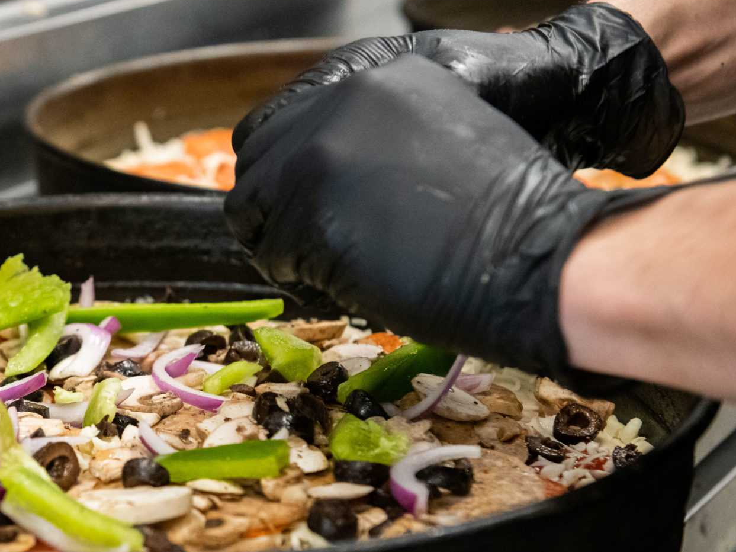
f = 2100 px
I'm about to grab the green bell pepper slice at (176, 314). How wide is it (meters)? 0.010 m
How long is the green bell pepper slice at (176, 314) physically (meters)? 0.083 m
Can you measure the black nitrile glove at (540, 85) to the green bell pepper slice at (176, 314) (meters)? 0.158 m
